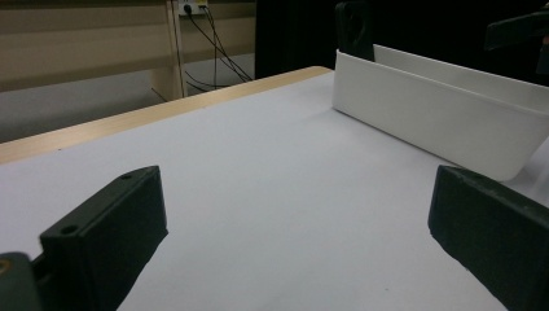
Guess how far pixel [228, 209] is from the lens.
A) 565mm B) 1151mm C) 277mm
C

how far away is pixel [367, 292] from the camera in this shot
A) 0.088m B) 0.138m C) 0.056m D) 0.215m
D

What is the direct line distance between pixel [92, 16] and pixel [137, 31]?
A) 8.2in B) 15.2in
A

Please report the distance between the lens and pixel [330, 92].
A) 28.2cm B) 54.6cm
B

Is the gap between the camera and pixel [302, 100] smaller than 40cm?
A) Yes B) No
B

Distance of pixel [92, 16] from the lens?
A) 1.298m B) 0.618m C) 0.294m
A

